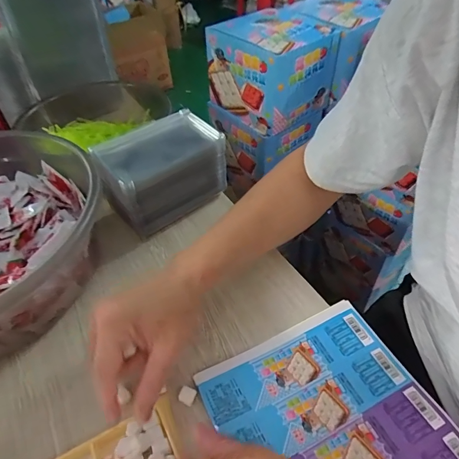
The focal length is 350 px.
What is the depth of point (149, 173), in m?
0.401
